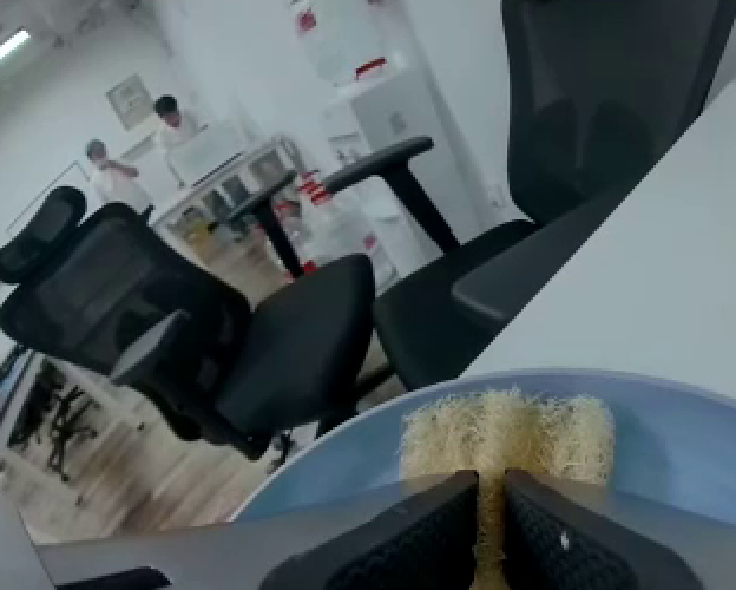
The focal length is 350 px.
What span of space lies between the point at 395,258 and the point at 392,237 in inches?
4.88

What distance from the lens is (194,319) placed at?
1048 mm

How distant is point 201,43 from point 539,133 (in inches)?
127.52

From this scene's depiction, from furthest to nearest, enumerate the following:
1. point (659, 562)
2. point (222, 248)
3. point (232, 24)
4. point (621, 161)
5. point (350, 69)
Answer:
point (222, 248), point (232, 24), point (350, 69), point (621, 161), point (659, 562)

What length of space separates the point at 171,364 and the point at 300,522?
26.46 inches

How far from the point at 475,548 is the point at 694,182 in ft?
0.880

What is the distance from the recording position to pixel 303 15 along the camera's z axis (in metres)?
0.924

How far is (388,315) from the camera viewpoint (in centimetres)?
76.9

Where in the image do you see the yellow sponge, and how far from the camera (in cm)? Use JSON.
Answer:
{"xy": [510, 435], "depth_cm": 10.7}

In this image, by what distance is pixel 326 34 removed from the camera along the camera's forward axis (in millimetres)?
928

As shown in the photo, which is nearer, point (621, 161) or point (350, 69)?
point (621, 161)

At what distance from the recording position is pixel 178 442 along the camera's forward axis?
1.755 meters

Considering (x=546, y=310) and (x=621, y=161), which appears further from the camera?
(x=621, y=161)

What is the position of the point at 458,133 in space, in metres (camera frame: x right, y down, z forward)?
(0.270, -0.530, 1.082)

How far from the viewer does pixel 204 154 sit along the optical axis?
2.459m

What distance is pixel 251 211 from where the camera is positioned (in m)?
1.021

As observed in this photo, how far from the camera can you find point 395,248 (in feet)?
4.463

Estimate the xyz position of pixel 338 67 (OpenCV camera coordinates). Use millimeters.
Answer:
(-123, -677, 1012)
